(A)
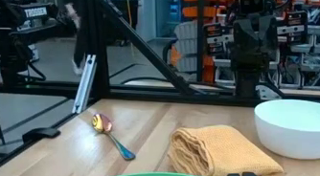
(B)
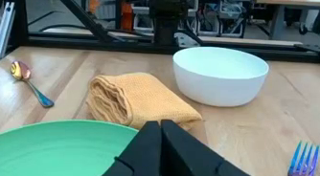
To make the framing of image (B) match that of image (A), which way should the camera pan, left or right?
left
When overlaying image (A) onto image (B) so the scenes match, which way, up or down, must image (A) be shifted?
up
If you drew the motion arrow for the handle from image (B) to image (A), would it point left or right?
right
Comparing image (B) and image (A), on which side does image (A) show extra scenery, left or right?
left
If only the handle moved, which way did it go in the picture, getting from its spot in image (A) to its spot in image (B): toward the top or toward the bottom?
toward the top
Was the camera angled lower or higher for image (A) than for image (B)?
higher
